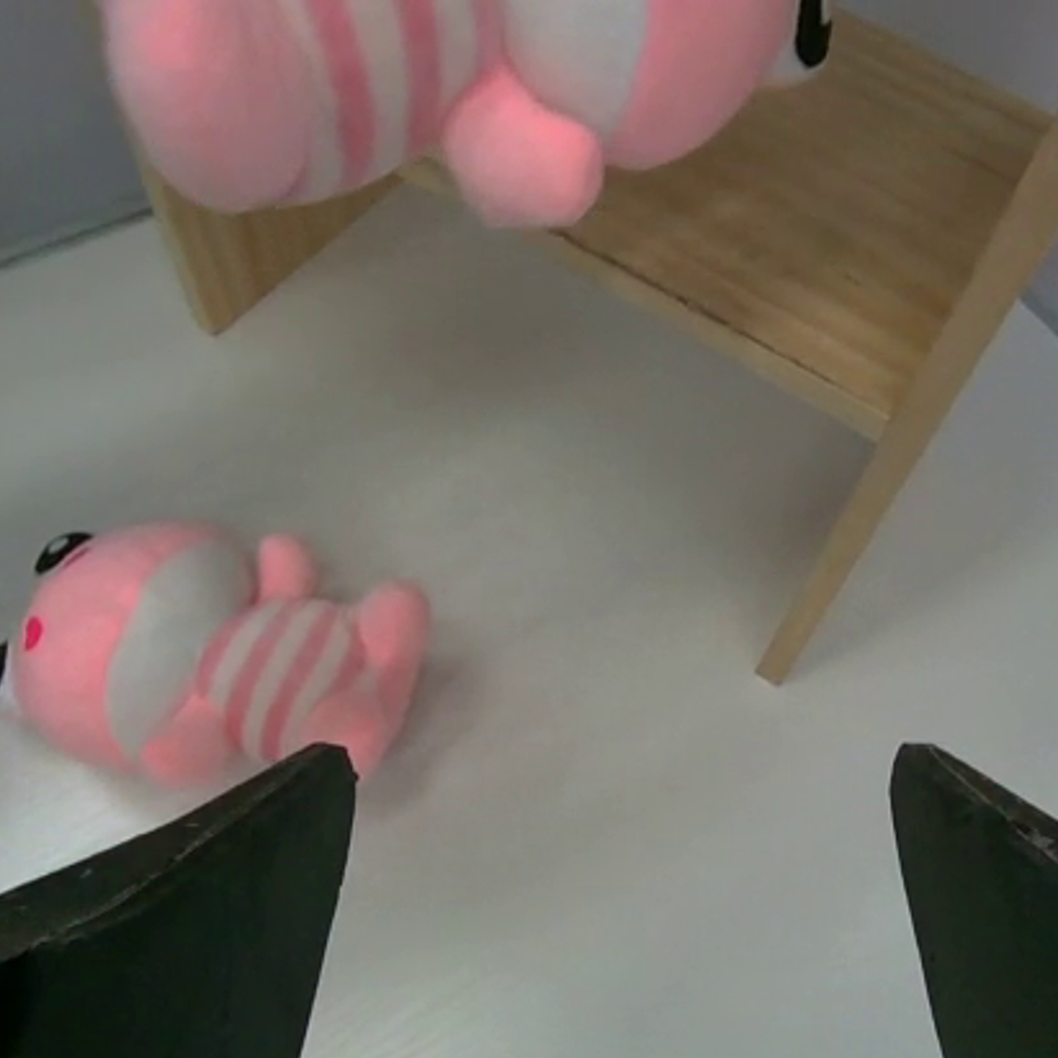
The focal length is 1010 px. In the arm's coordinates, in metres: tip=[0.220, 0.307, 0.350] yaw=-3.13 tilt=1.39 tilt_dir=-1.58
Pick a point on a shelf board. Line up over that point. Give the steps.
Shelf board: pixel (814, 243)
Going straight down, the gripper lands at: (527, 1045)
Gap right in the image: about 0.084 m
Gap up in the image: about 0.257 m
Image right, in the arm's axes = (cos(yaw), sin(yaw)) = (cos(-3.13), sin(-3.13)) = (-1.000, -0.012)
Image up, in the arm's axes = (-sin(yaw), cos(yaw)) = (0.012, -1.000)
Move = gap right * image right + gap up * image up = 0.084 * (-1.000, -0.012) + 0.257 * (0.012, -1.000) = (-0.081, -0.258) m
Goal = tip + move = (0.220, 0.307) + (-0.081, -0.258) = (0.139, 0.049) m
Distance to move = sqrt((-0.081)^2 + (-0.258)^2) = 0.270 m
Lined up already (within 0.02 m)? 0.270 >= 0.02, so no
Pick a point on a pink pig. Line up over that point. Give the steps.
Pink pig: pixel (168, 657)
Going straight down, the gripper lands at: (527, 1045)
Gap right in the image: about -0.161 m
Gap up in the image: about 0.140 m
Image right, in the arm's axes = (cos(yaw), sin(yaw)) = (cos(-3.13), sin(-3.13)) = (-1.000, -0.012)
Image up, in the arm's axes = (-sin(yaw), cos(yaw)) = (0.012, -1.000)
Move = gap right * image right + gap up * image up = -0.161 * (-1.000, -0.012) + 0.140 * (0.012, -1.000) = (0.163, -0.138) m
Goal = tip + move = (0.220, 0.307) + (0.163, -0.138) = (0.383, 0.169) m
Distance to move = sqrt(0.163^2 + (-0.138)^2) = 0.214 m
Lined up already (within 0.02 m)? 0.214 >= 0.02, so no
